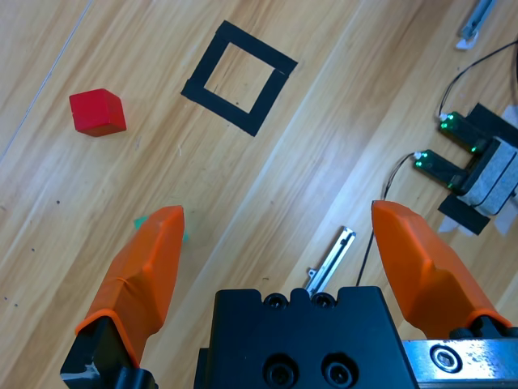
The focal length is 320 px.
Prompt: If a printer prints this photo starting from its bottom edge, which of the red cube at (98, 113) or the black tape square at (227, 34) gets printed first?
Response: the red cube

Prompt: Which way in the image would the red cube at (98, 113) need to slide to cover the black tape square, right or left?
Response: right

Prompt: Suppose the black tape square is rotated so it points at the red cube at (98, 113). Does it then point left or right in the camera's view?
Response: left

Prompt: If the camera can't move and both are equally far away, which of the red cube at (98, 113) or the black tape square would need a more telephoto setting to fill the picture?
Response: the red cube

Prompt: If each were laid down on its own shelf, which would need the longer shelf, the red cube at (98, 113) or the black tape square?
Response: the black tape square

